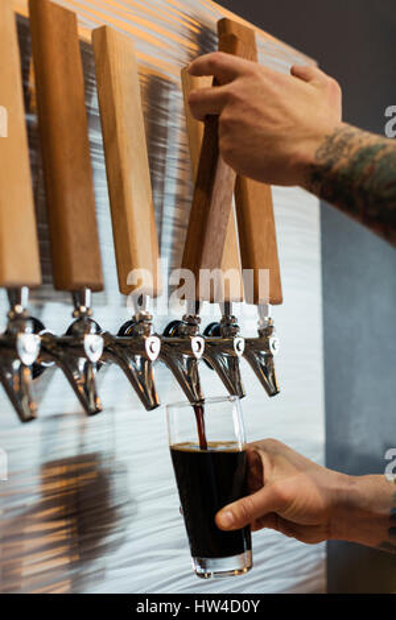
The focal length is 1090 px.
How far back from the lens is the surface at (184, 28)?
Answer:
It's about 44.7 inches away.
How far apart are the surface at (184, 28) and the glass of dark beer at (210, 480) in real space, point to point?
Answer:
approx 19.4 inches
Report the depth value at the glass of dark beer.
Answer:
35.7 inches or so.
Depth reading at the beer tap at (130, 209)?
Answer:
Its depth is about 36.9 inches.
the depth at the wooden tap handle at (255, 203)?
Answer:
I'd estimate 42.2 inches.
